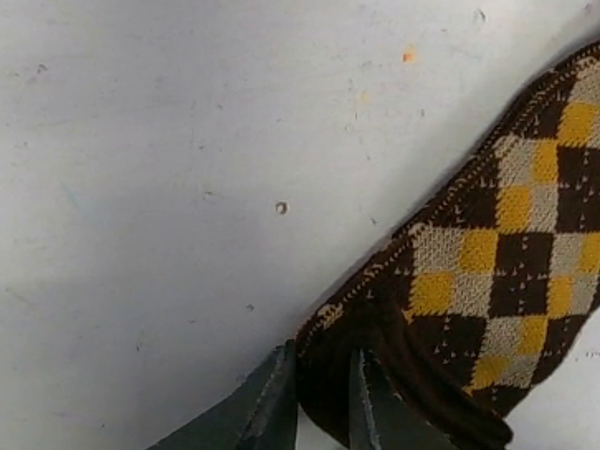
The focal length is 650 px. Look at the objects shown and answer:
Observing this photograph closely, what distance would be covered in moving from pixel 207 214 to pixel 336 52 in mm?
42

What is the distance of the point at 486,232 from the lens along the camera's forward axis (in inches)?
6.17

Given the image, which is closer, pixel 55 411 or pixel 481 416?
pixel 55 411

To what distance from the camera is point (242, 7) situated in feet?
0.402

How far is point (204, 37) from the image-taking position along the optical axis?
12.1cm

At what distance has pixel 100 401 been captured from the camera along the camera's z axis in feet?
0.428

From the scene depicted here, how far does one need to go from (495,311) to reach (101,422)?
3.88 inches

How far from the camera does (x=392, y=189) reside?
0.151 m

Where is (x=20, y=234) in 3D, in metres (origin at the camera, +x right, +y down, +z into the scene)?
(-0.048, 0.002, 0.115)

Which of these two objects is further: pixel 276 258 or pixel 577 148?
pixel 577 148

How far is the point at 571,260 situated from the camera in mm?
173

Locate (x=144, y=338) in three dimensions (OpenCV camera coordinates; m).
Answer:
(-0.031, 0.023, 0.131)

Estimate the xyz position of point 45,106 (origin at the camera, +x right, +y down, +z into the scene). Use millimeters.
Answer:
(-42, -19, 111)

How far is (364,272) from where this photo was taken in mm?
150

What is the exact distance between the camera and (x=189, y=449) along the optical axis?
0.280ft

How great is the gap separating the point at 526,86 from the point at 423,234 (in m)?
0.047

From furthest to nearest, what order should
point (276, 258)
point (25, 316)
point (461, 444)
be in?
point (461, 444) > point (276, 258) > point (25, 316)

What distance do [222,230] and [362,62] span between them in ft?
0.150

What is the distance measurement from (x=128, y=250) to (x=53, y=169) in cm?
2.0

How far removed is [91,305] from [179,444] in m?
0.045

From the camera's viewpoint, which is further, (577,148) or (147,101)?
(577,148)

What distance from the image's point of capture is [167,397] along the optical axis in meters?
0.138

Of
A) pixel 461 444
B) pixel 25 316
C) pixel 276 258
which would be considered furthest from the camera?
pixel 461 444
